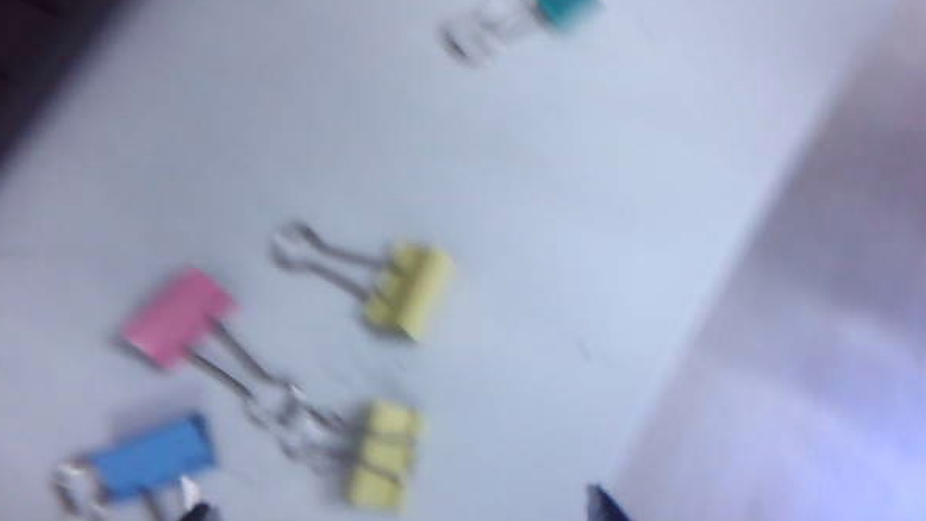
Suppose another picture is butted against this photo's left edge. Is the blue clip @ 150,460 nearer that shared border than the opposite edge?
yes

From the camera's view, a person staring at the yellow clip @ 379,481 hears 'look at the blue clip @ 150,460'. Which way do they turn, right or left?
left

